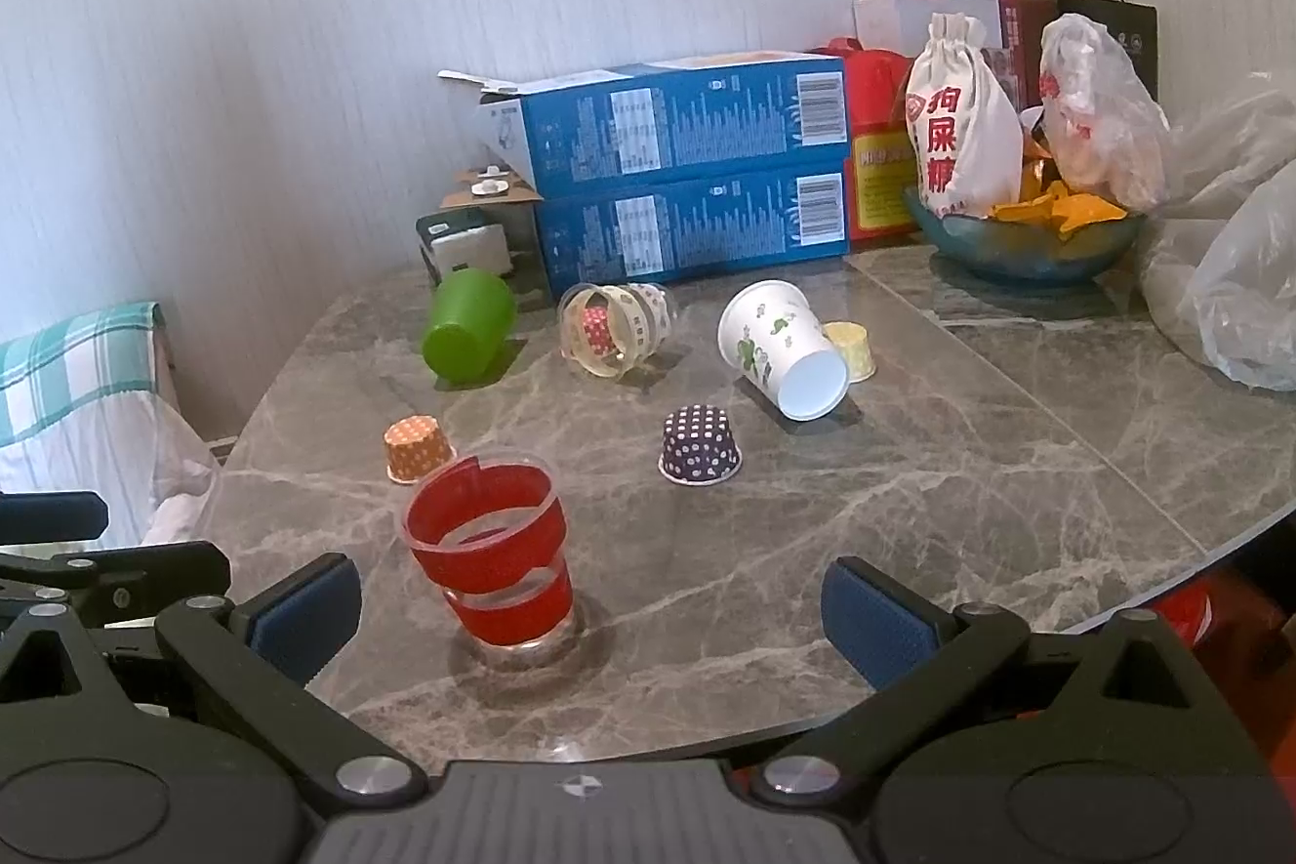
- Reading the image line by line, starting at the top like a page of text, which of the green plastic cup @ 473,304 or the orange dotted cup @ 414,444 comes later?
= the orange dotted cup
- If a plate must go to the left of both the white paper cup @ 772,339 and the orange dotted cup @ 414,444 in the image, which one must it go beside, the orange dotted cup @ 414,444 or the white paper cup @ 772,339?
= the orange dotted cup
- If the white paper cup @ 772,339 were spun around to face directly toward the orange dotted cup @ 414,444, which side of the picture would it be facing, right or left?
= left
